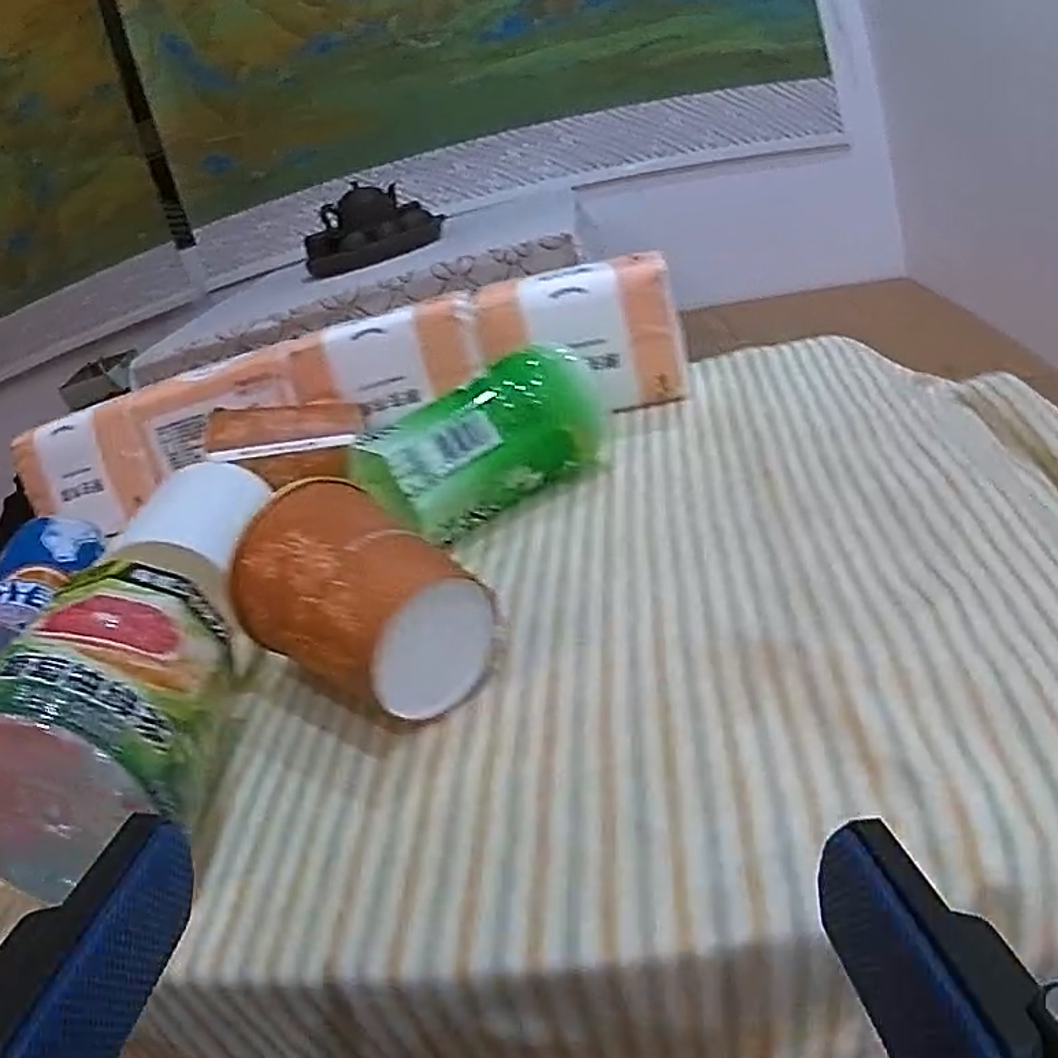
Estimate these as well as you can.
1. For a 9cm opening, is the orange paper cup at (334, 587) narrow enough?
yep
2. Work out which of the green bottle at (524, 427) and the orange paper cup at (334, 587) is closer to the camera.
The orange paper cup is the nearer one.
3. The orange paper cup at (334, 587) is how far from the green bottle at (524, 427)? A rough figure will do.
Estimated: 15cm.
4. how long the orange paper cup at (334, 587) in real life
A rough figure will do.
It measures roughly 10cm.
